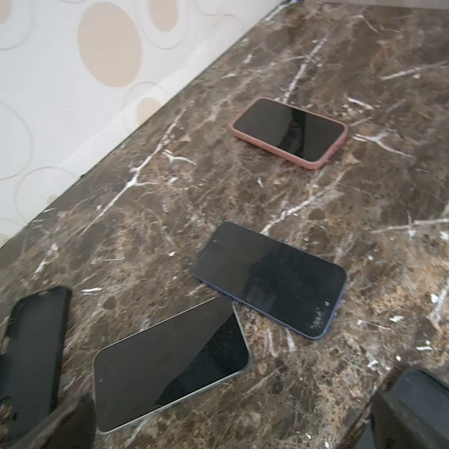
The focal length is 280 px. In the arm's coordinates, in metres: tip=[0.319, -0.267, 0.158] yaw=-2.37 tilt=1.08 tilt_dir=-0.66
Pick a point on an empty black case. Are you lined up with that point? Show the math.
Empty black case: at (25, 366)
Spot straight below the gripper: (281, 433)
Gap right in the picture ≈ -0.264 m
Gap up in the picture ≈ 0.063 m
Picture right, in the arm's axes = (cos(yaw), sin(yaw)) = (cos(-2.37), sin(-2.37)) = (-0.717, -0.697)
Picture up, in the arm's axes = (-sin(yaw), cos(yaw)) = (0.697, -0.717)
Move = gap right · picture right + gap up · picture up = -0.264 · (-0.717, -0.697) + 0.063 · (0.697, -0.717) = (0.233, 0.139) m
Target = tip + move = (0.319, -0.267) + (0.233, 0.139) = (0.552, -0.128) m
Distance to move = √(0.233² + 0.139²) = 0.271 m
Lined up (within 0.02 m)? 0.271 ≥ 0.02, so no
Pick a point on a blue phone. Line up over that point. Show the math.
Blue phone: at (270, 278)
Spot straight below the gripper: (281, 433)
Gap right in the picture ≈ 0.003 m
Gap up in the picture ≈ 0.120 m
Picture right, in the arm's axes = (cos(yaw), sin(yaw)) = (cos(-2.37), sin(-2.37)) = (-0.717, -0.697)
Picture up, in the arm's axes = (-sin(yaw), cos(yaw)) = (0.697, -0.717)
Move = gap right · picture right + gap up · picture up = 0.003 · (-0.717, -0.697) + 0.120 · (0.697, -0.717) = (0.081, -0.088) m
Target = tip + move = (0.319, -0.267) + (0.081, -0.088) = (0.400, -0.355) m
Distance to move = √(0.081² + (-0.088)²) = 0.120 m
Lined up already (within 0.02 m)? 0.120 ≥ 0.02, so no
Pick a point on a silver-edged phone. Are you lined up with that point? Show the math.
Silver-edged phone: at (168, 366)
Spot straight below the gripper: (281, 433)
Gap right in the picture ≈ -0.095 m
Gap up in the picture ≈ 0.051 m
Picture right, in the arm's axes = (cos(yaw), sin(yaw)) = (cos(-2.37), sin(-2.37)) = (-0.717, -0.697)
Picture up, in the arm's axes = (-sin(yaw), cos(yaw)) = (0.697, -0.717)
Move = gap right · picture right + gap up · picture up = -0.095 · (-0.717, -0.697) + 0.051 · (0.697, -0.717) = (0.104, 0.030) m
Target = tip + move = (0.319, -0.267) + (0.104, 0.030) = (0.423, -0.237) m
Distance to move = √(0.104² + 0.030²) = 0.108 m
Lined up (within 0.02 m)? 0.108 ≥ 0.02, so no
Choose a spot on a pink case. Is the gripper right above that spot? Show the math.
Pink case: at (290, 131)
Spot straight below the gripper: (281, 433)
Gap right in the picture ≈ 0.047 m
Gap up in the picture ≈ 0.311 m
Picture right, in the arm's axes = (cos(yaw), sin(yaw)) = (cos(-2.37), sin(-2.37)) = (-0.717, -0.697)
Picture up, in the arm's axes = (-sin(yaw), cos(yaw)) = (0.697, -0.717)
Move = gap right · picture right + gap up · picture up = 0.047 · (-0.717, -0.697) + 0.311 · (0.697, -0.717) = (0.183, -0.256) m
Target = tip + move = (0.319, -0.267) + (0.183, -0.256) = (0.502, -0.523) m
Distance to move = √(0.183² + (-0.256)²) = 0.315 m
Lined up (within 0.02 m)? 0.315 ≥ 0.02, so no
